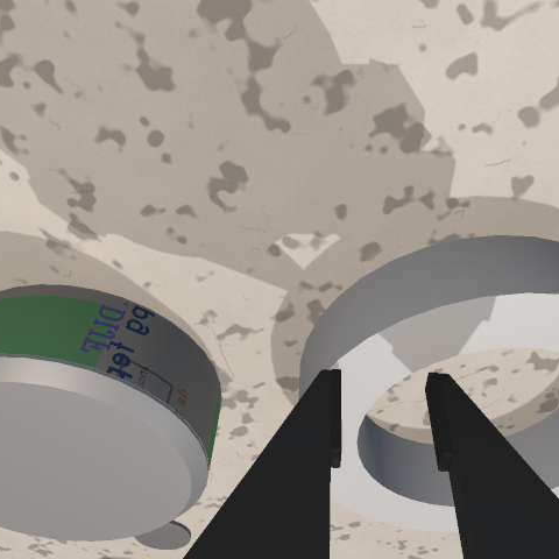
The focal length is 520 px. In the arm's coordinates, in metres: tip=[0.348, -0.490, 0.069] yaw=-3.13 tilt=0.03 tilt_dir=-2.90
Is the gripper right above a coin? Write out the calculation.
Coin: at (167, 537)
Spot straight below the gripper: (382, 375)
Offset right in the image ≈ -0.083 m
Offset up in the image ≈ -0.133 m
Image right, in the arm's axes = (cos(yaw), sin(yaw)) = (cos(-3.13), sin(-3.13)) = (-1.000, -0.012)
Image up, in the arm's axes = (-sin(yaw), cos(yaw)) = (0.012, -1.000)
Move = offset right · image right + offset up · image up = -0.083 · (-1.000, -0.012) + (-0.133) · (0.012, -1.000) = (0.081, 0.134) m
Target = tip + move = (0.348, -0.490) + (0.081, 0.134) = (0.429, -0.356) m
Distance to move = √(0.081² + 0.134²) = 0.157 m
Lined up (within 0.02 m)? 0.157 ≥ 0.02, so no
